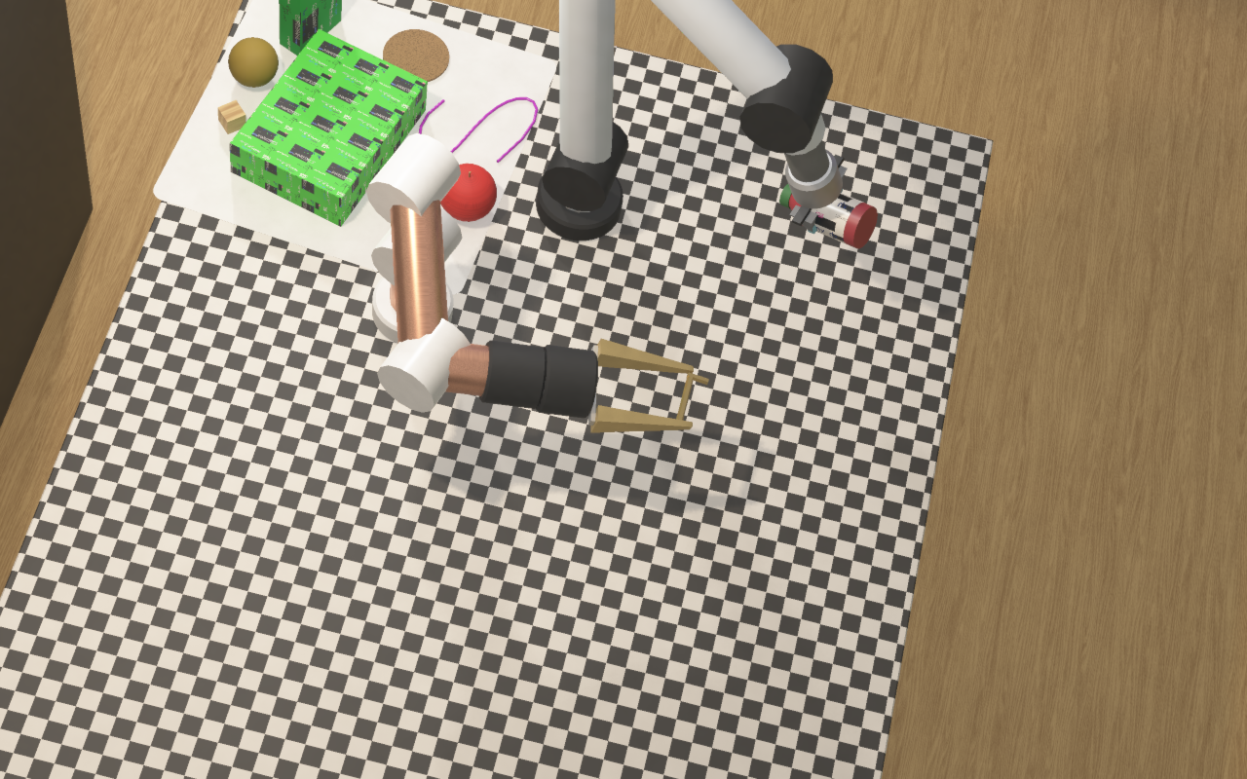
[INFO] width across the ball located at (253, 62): 6 centimetres
